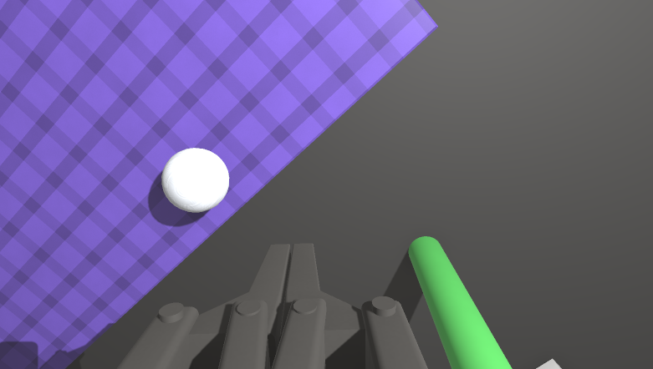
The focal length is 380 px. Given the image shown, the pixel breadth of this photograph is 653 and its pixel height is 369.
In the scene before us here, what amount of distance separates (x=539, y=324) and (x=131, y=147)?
1.189 metres

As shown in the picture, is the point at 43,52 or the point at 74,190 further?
the point at 74,190

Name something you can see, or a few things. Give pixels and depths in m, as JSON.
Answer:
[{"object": "ball", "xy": [195, 179], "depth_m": 0.309}]

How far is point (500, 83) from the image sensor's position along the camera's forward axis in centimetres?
93.6

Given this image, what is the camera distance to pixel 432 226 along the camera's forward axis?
3.431 ft

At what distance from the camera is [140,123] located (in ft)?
1.154

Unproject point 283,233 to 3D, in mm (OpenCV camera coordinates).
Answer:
(-119, 136, 1065)

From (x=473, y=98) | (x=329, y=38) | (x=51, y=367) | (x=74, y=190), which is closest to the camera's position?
(x=329, y=38)

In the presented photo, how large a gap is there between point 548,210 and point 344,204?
1.751 ft

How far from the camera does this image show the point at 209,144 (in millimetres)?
356

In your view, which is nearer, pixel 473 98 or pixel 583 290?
pixel 473 98

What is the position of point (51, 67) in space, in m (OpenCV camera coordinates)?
(-0.247, -0.105, 0.340)

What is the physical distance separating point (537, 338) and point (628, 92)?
709 mm

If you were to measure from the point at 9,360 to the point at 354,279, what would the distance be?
2.630 ft

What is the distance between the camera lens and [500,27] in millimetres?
901

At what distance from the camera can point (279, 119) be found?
34.7cm

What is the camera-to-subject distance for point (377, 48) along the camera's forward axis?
0.327m

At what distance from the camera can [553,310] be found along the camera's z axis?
1.107m
